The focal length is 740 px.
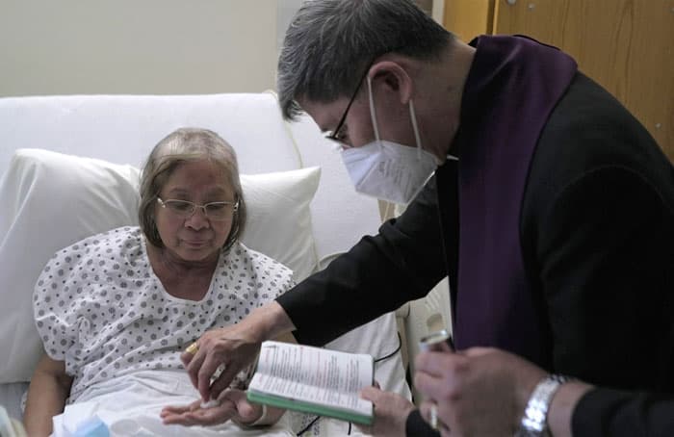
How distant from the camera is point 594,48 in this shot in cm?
245

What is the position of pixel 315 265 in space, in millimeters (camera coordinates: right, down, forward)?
(-66, 142, 2258)

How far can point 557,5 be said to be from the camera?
7.84 feet

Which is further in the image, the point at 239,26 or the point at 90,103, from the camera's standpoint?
the point at 239,26

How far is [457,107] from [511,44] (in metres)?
0.13

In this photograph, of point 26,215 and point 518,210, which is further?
point 26,215

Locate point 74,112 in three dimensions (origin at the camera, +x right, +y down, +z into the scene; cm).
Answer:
(-83, -34, 235)

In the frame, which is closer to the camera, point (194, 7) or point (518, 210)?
point (518, 210)

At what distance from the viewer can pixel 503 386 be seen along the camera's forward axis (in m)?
0.88

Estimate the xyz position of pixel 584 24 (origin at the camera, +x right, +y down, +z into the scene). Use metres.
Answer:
(0.81, -0.63, 2.42)

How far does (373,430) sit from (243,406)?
0.34 meters

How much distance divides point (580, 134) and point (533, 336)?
28 centimetres

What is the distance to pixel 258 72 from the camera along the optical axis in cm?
290

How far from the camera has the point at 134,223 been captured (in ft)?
6.87

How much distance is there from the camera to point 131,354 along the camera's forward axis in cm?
174

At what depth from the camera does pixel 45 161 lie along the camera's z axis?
2.02 m

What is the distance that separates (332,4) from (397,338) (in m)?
1.22

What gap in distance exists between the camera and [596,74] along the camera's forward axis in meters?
2.49

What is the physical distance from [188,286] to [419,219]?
68 cm

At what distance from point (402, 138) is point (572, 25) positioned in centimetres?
148

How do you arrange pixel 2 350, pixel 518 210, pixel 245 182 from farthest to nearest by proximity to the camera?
1. pixel 245 182
2. pixel 2 350
3. pixel 518 210

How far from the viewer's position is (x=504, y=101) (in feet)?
3.60

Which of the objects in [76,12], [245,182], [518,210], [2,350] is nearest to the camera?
[518,210]
